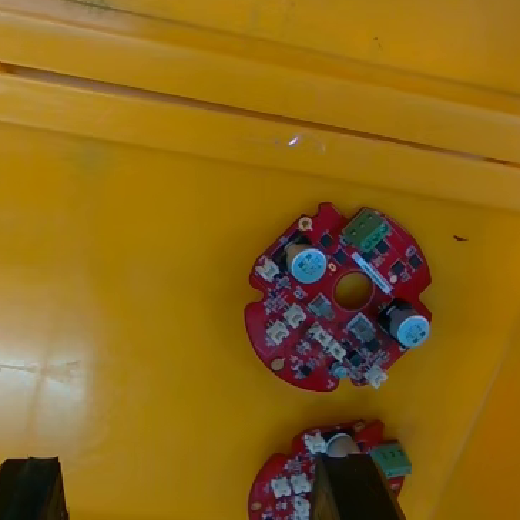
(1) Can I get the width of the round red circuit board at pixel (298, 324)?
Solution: Around 3.6 inches across.
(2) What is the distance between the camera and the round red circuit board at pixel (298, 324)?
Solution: Depth: 10.3 inches.
